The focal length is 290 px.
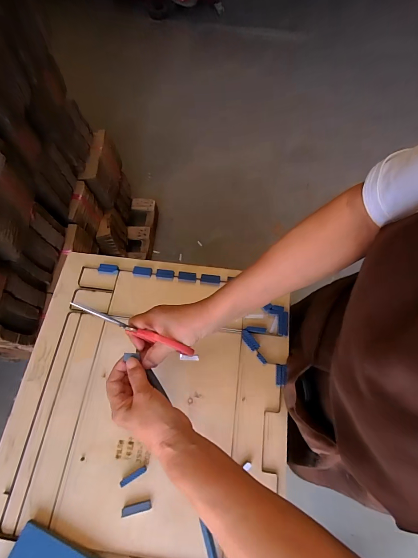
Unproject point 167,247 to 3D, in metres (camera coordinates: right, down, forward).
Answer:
(-0.227, -0.171, 1.576)

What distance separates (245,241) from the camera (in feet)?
4.911

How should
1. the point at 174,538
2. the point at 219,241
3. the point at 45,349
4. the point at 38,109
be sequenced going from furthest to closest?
the point at 219,241
the point at 38,109
the point at 45,349
the point at 174,538

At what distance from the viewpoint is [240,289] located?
36.7 cm

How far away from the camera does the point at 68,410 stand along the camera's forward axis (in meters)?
0.510

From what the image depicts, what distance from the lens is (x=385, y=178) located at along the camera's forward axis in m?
0.296

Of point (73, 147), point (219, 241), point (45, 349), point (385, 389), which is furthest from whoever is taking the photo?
point (219, 241)

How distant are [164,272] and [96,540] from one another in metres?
0.439

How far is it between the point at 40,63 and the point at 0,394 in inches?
52.30

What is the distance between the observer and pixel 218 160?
6.411 feet

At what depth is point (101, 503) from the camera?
0.441m

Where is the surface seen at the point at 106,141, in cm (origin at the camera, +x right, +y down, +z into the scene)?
(-42.6, -57.5, 120.4)

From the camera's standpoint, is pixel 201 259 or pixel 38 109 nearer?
pixel 38 109

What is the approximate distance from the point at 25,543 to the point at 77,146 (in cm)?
115.3

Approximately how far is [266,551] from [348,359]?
184 millimetres

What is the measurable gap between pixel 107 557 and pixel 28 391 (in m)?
0.285

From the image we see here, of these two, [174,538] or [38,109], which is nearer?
[174,538]

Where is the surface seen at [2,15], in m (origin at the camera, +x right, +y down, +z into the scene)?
(-0.456, -0.581, 0.637)

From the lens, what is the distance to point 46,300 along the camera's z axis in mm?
949

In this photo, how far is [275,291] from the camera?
373 mm

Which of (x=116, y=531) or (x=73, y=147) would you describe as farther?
(x=73, y=147)

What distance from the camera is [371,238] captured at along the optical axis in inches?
13.67

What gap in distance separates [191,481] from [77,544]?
0.285 m
